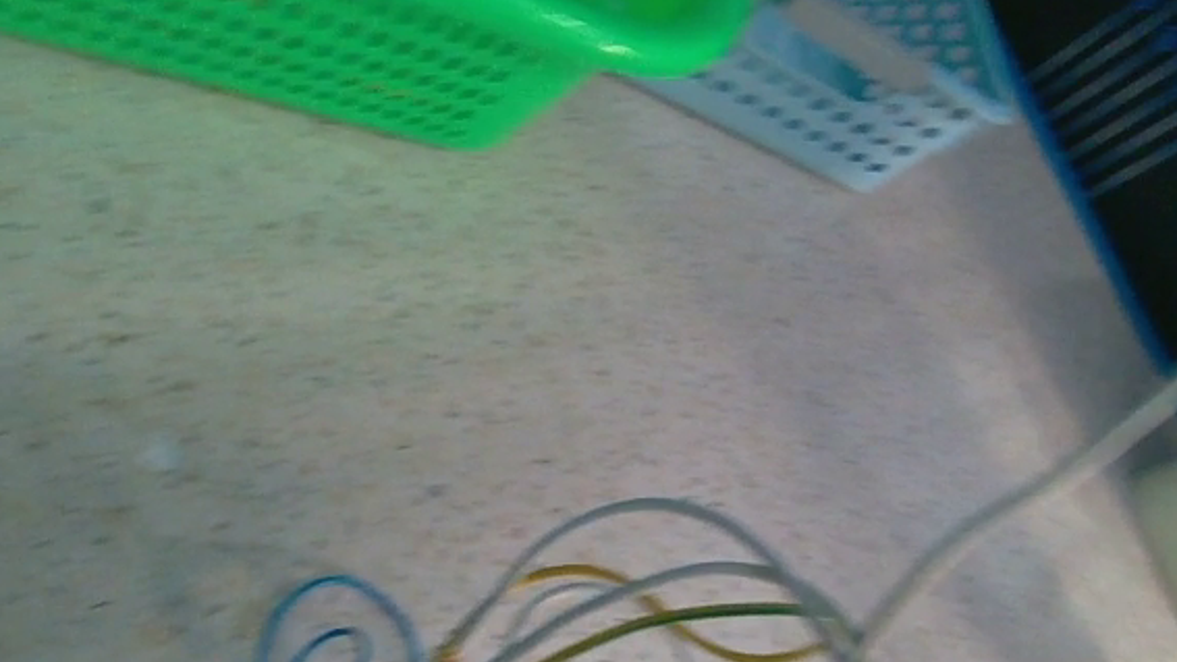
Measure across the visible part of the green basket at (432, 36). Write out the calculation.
Physical size ≈ 18.7 cm
Edge pixels: (40, 39), (731, 39)
Apparent size = 731 - 40 = 691 px
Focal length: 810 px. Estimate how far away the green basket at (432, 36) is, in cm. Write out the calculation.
Depth = focal length × physical size / apparent size = 810 × 18.7 / 691 = 21.9 cm
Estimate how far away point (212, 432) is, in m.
0.209
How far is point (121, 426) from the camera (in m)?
0.197
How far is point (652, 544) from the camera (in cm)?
27.5
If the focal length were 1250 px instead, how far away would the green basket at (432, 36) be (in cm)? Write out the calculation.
Depth = focal length × physical size / apparent size = 1250 × 18.7 / 691 = 33.8 cm
